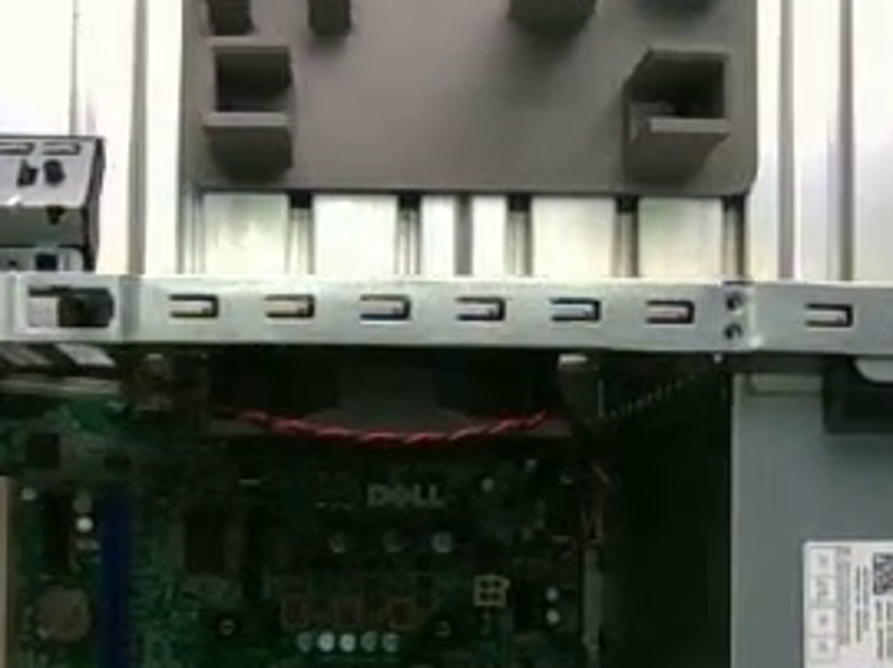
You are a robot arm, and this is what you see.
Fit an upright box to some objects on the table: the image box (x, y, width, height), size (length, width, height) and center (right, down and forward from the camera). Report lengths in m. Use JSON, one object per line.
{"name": "black plastic bracket", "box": [202, 36, 92, 143], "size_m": [0.037, 0.027, 0.043], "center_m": [-0.068, -0.075, 0.465]}
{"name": "black plastic bracket", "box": [622, 46, 109, 139], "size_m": [0.034, 0.031, 0.043], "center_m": [0.077, -0.073, 0.478]}

